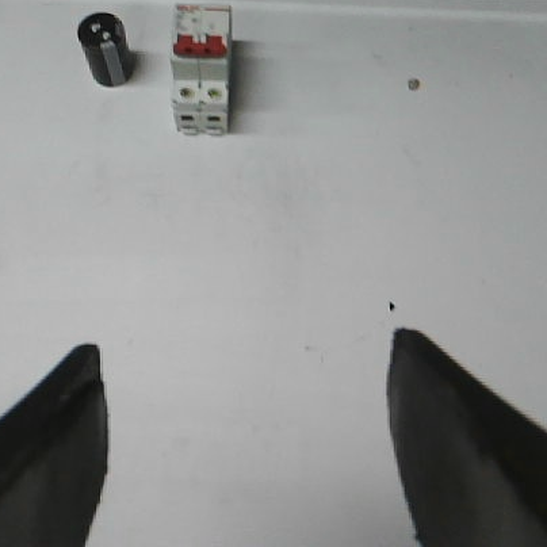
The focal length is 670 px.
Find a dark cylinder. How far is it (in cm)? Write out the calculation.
Location: (100, 31)
Edges: (94, 14), (118, 84)
Size in the image = √((118 - 94)² + (84 - 14)²) = 74 px
Physical size ≈ 4.9 cm
Depth = focal length × physical size / size in the image = 670 × 4.9 / 74 = 44.4 cm
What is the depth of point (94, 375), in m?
0.101
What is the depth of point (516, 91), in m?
0.471
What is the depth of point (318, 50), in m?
0.481
